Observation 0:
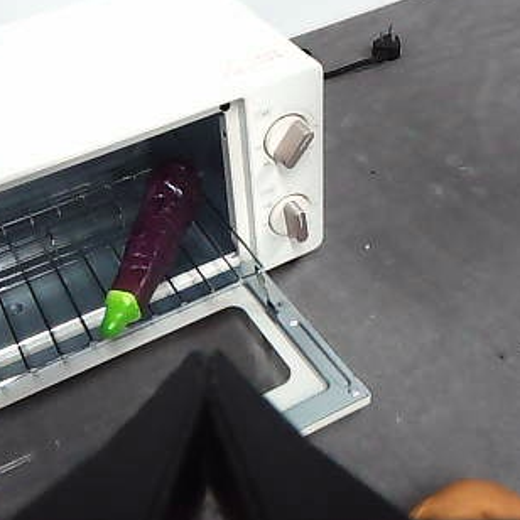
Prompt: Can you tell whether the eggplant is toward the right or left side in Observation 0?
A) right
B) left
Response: B)

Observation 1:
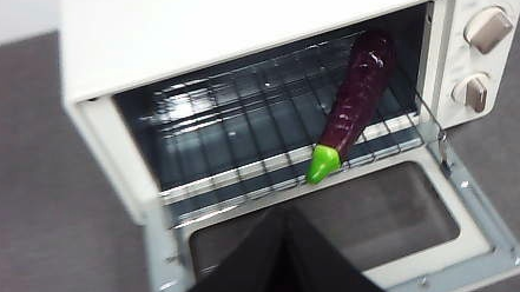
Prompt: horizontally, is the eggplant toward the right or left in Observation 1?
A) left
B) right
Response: B)

